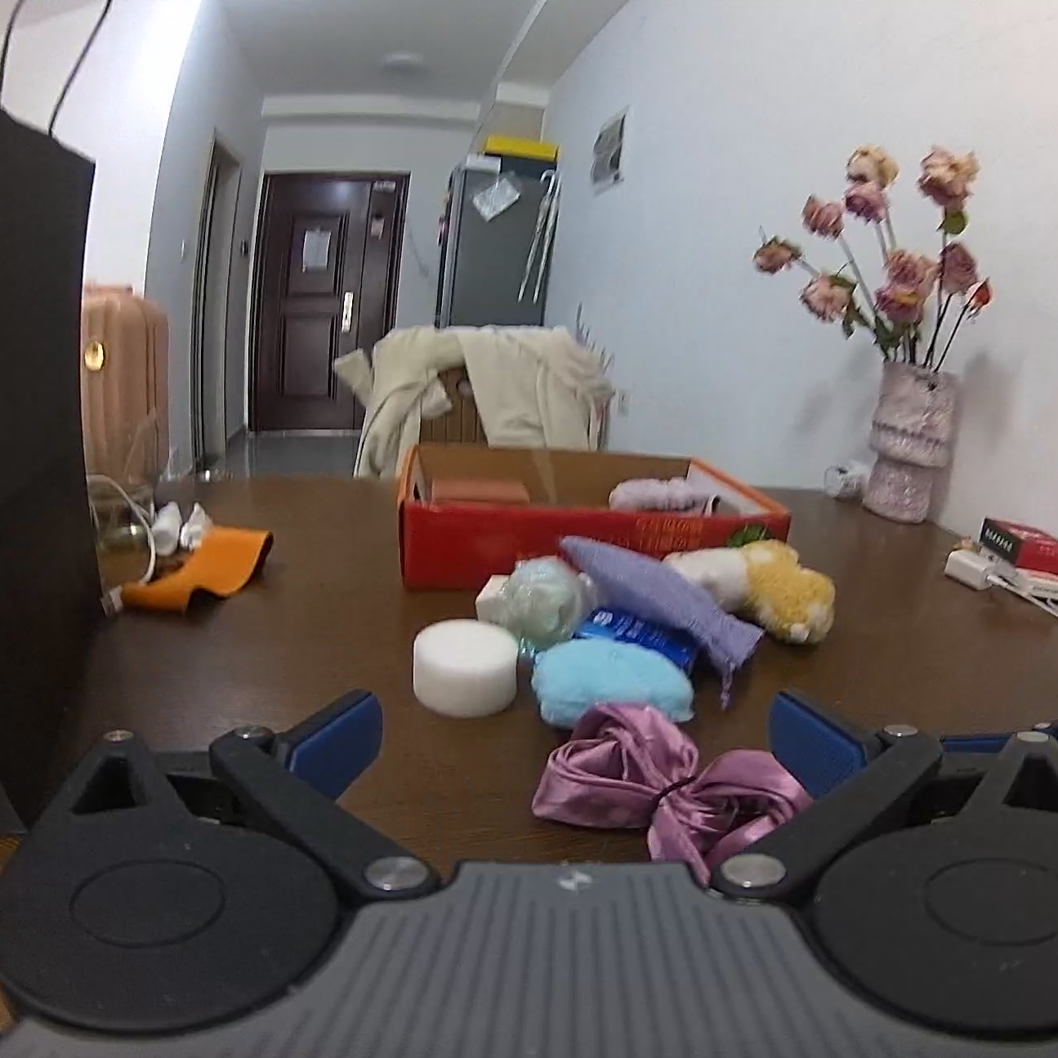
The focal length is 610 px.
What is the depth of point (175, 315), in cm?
247.0
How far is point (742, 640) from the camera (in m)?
0.368
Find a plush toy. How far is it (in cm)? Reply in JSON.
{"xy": [759, 580], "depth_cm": 43.7}
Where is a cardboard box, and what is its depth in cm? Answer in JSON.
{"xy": [450, 547], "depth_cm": 43.4}
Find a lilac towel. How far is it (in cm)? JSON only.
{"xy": [636, 584], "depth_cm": 37.5}
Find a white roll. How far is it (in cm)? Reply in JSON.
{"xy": [464, 662], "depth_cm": 31.2}
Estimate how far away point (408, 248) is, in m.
4.176
